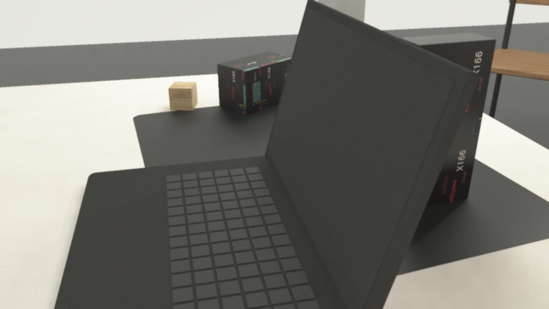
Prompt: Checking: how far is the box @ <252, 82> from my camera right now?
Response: 0.804 m

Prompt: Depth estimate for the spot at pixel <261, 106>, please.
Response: 0.836 m

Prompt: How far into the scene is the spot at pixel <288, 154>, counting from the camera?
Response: 0.555 m

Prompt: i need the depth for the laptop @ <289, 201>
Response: 0.530 m

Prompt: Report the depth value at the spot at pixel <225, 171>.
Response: 0.601 m

